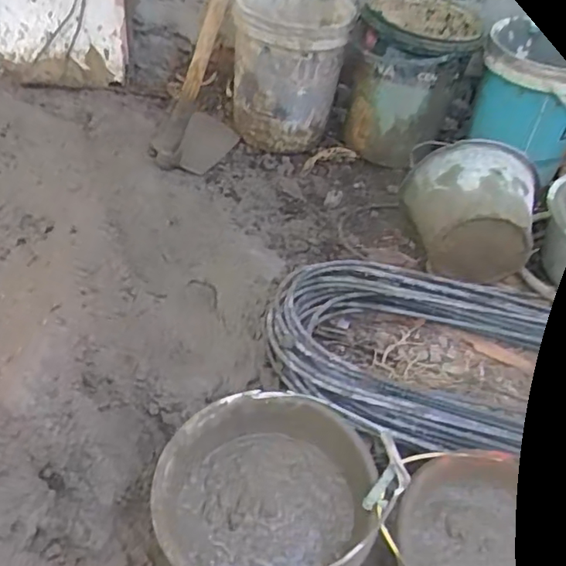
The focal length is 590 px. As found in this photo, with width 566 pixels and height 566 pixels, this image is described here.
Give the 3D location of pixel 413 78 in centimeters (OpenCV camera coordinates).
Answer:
(29.9, -46.9, 135.4)

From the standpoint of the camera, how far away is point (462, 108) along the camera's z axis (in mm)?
1711

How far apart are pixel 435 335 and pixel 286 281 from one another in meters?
0.325

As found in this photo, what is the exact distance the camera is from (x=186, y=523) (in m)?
0.815

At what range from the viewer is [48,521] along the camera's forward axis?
2.905ft

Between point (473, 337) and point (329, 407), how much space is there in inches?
17.53

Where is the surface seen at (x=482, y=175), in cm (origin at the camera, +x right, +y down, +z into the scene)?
(41.5, -22.5, 123.1)

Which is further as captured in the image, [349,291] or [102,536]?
[349,291]

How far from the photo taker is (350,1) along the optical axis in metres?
1.488

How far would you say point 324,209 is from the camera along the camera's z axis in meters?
1.495

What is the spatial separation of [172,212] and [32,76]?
75.9 cm

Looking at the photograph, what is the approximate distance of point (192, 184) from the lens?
1.534 meters

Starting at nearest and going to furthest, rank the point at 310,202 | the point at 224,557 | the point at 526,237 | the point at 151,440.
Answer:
the point at 224,557 → the point at 151,440 → the point at 526,237 → the point at 310,202

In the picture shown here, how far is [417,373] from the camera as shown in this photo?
1167 millimetres

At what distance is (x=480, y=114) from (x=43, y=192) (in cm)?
106.3

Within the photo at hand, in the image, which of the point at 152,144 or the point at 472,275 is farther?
the point at 152,144

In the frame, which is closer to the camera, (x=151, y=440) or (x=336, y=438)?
(x=336, y=438)

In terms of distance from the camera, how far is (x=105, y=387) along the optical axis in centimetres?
99.1

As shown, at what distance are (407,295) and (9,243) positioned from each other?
82.6 centimetres

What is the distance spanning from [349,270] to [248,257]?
25.8cm

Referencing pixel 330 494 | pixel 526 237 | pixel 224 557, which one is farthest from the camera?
pixel 526 237

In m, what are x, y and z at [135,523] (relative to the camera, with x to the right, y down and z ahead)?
(-0.235, 0.384, 0.940)

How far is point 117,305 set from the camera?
1092 mm
